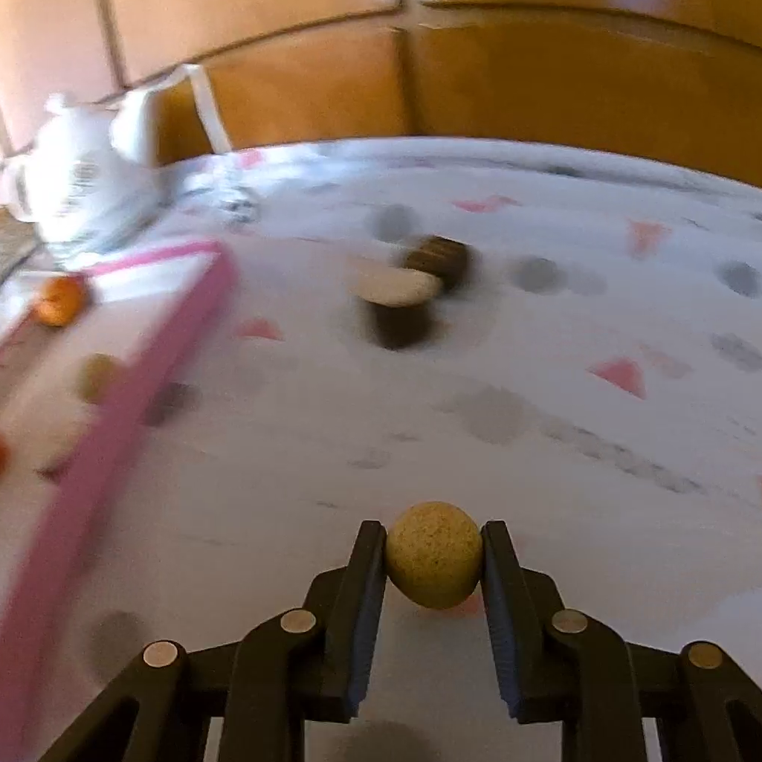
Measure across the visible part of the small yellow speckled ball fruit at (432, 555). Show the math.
Physical size ≈ 2.7 cm
Edge pixels: (428, 608), (438, 501)
Size in the image = √((438 − 428)² + (608 − 501)²) = 107 px
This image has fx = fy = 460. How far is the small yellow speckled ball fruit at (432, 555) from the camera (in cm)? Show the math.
Depth = focal length × physical size ÷ size in the image = 460 × 2.7 ÷ 107 = 11.6 cm
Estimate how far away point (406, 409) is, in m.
0.193
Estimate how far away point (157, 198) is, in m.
0.397
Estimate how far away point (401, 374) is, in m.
0.207
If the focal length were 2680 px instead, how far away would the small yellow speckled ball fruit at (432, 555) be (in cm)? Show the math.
Depth = focal length × physical size ÷ size in the image = 2680 × 2.7 ÷ 107 = 67.6 cm
